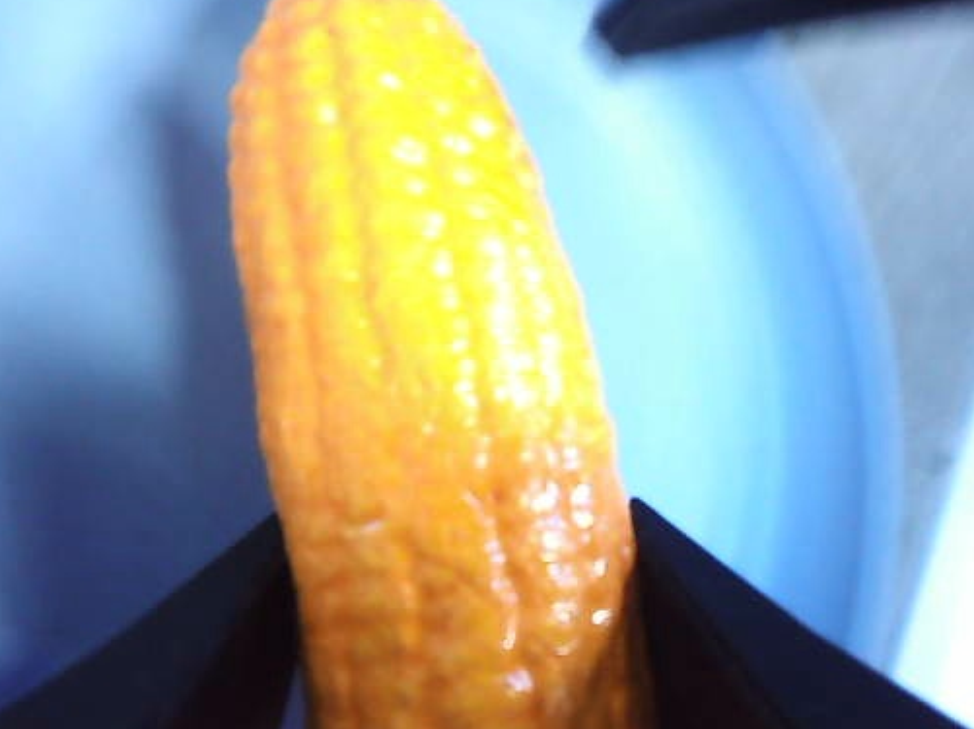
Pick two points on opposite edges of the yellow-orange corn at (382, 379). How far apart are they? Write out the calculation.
True size ≈ 3.9 cm
Endpoints: (259, 401), (590, 343)
Apparent size = sqrt((590 - 259)^2 + (401 - 343)^2) = 336 px
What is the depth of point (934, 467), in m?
0.325
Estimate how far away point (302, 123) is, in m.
0.099
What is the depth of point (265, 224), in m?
0.099
